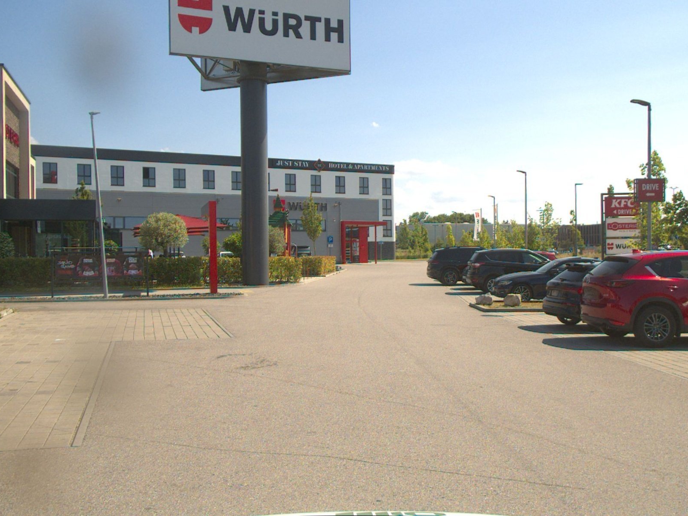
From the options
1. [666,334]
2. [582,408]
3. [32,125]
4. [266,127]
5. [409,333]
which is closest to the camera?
[582,408]

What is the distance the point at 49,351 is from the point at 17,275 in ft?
62.9

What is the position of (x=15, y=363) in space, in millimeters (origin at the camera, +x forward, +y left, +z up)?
(10289, 4826, -1472)

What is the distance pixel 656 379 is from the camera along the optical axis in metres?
8.78

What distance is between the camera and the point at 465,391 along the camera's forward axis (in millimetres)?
8105

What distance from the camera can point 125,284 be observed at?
29975 mm

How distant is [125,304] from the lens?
21.9 m

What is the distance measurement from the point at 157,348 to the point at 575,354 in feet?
22.5

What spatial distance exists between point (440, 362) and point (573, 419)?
3767mm

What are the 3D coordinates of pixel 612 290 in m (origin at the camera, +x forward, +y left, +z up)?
(12.26, -4.78, -0.56)

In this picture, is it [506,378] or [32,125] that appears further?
[32,125]

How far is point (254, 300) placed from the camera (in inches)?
921

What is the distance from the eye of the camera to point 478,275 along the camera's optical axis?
27.2 metres

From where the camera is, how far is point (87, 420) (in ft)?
21.8

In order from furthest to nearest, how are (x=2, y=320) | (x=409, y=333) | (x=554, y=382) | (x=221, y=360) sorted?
(x=2, y=320) → (x=409, y=333) → (x=221, y=360) → (x=554, y=382)

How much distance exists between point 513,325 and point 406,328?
8.04ft

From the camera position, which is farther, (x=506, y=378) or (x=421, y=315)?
(x=421, y=315)

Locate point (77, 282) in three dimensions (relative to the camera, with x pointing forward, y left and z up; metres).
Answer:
(24.44, 9.32, -0.82)

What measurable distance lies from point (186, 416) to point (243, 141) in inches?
1007

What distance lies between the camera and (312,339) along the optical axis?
1318cm

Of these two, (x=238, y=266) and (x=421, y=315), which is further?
(x=238, y=266)

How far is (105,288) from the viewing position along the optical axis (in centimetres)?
2890

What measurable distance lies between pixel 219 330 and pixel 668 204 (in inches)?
723
